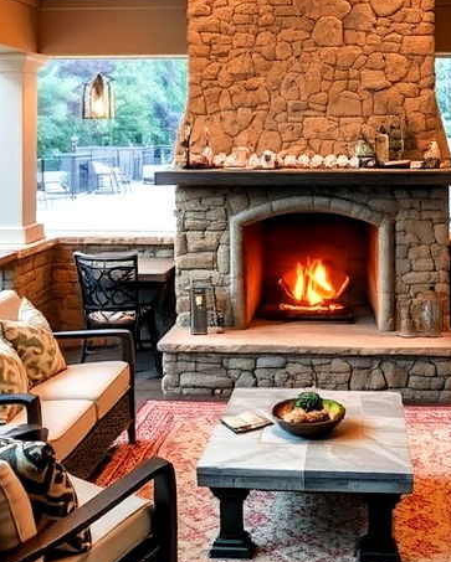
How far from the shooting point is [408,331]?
5.52 m

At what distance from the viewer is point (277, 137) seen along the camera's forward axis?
5.74 meters

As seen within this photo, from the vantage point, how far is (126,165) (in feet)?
41.4

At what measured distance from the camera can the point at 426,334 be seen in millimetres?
5506

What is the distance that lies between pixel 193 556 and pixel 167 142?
37.7 ft

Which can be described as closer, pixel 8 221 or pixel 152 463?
pixel 152 463

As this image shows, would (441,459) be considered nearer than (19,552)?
No

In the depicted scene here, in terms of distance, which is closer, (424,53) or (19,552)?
(19,552)

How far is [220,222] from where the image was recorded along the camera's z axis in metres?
5.70

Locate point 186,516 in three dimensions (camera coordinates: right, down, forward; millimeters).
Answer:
(-175, 1125, 3903)

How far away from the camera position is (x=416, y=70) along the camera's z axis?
557cm

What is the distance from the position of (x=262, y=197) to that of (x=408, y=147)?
1.19 meters

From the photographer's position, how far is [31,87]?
6962mm

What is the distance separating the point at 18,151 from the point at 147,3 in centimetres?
179

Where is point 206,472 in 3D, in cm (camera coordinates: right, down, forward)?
(-7, 80, 337)

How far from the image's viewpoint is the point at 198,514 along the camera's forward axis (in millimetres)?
3925

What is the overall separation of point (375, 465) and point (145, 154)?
34.0ft

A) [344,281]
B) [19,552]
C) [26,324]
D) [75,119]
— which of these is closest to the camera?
[19,552]

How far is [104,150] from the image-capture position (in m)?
12.7

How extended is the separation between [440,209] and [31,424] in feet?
10.9

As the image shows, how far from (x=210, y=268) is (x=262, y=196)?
0.68m

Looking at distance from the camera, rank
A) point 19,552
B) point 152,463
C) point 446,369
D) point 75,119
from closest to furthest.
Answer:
1. point 19,552
2. point 152,463
3. point 446,369
4. point 75,119

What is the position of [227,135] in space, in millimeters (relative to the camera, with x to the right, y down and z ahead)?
(18, -1129, 5780)
